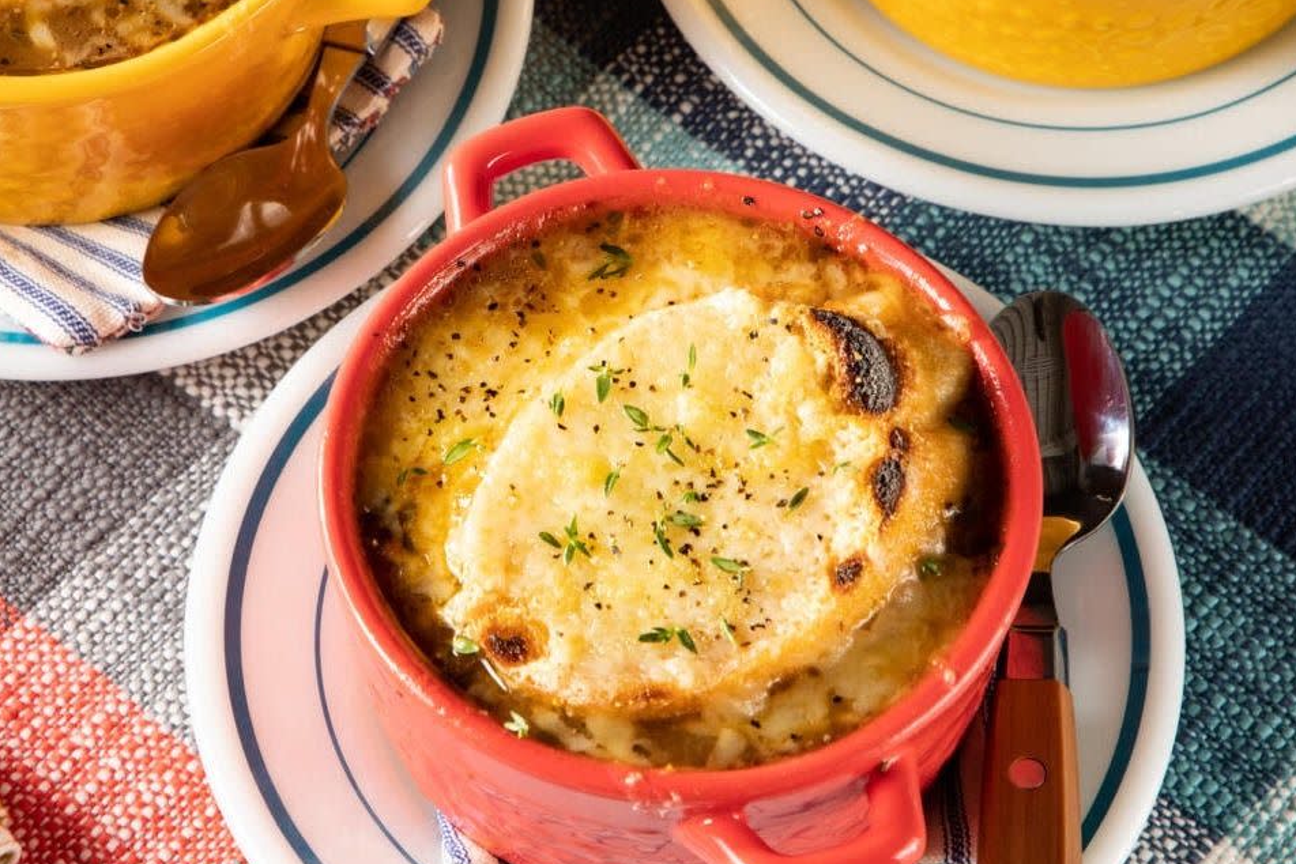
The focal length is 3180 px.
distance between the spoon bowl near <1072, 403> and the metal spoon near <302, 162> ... 16.5 cm.
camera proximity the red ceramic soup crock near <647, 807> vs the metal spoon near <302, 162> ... The red ceramic soup crock.
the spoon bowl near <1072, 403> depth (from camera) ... 62.7 cm.
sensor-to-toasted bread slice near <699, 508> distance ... 55.2 cm.
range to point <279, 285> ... 65.3 cm.
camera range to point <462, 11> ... 68.4 cm.
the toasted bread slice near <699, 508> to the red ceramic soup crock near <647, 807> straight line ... 5.5 cm.
